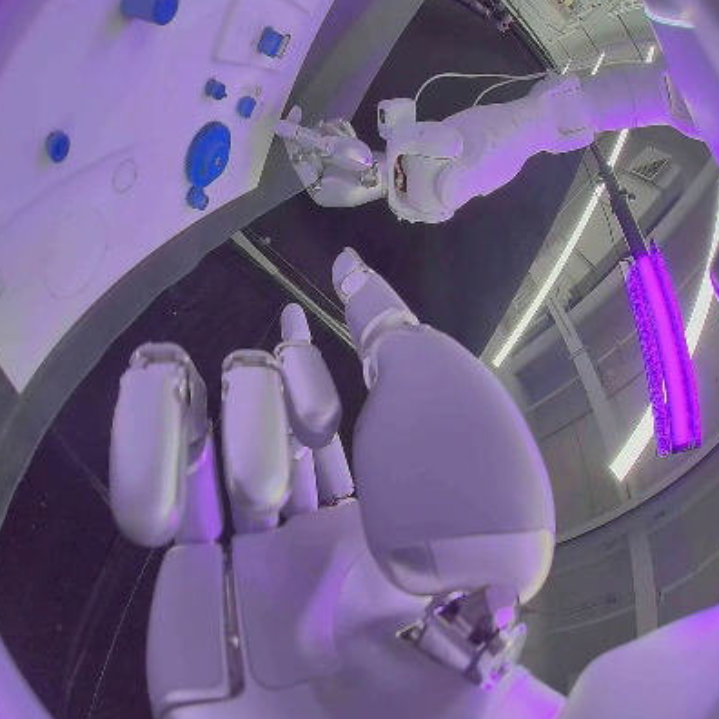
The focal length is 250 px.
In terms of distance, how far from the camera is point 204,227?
0.281m

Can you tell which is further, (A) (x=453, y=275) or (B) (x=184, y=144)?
(A) (x=453, y=275)

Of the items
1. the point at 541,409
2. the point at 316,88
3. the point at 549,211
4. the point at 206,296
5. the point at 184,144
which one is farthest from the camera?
the point at 541,409

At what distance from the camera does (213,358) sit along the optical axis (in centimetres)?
74.7

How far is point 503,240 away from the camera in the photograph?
3.544ft

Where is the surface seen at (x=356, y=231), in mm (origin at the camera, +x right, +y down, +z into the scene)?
(-12, -477, 1079)

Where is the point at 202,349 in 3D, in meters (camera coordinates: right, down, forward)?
(-0.535, -0.027, 0.733)

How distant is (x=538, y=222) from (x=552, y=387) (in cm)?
181.5

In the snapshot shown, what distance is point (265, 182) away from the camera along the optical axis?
38.0cm

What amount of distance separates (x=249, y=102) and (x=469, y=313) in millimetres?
1232

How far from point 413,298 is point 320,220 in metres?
0.538

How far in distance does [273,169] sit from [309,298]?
669 millimetres

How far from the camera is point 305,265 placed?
112.5 centimetres

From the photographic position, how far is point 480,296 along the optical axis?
1176 mm

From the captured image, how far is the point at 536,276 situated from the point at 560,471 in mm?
2058

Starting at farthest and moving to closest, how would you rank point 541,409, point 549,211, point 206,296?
point 541,409 → point 549,211 → point 206,296

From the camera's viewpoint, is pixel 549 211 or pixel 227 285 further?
pixel 549 211

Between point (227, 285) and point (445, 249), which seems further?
point (445, 249)

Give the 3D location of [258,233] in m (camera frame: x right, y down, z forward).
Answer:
(-0.481, -0.485, 1.055)

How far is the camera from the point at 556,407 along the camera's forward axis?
7.051 feet

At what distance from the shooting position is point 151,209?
16.5cm

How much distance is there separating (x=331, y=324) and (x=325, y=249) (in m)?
0.300

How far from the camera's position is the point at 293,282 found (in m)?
1.024
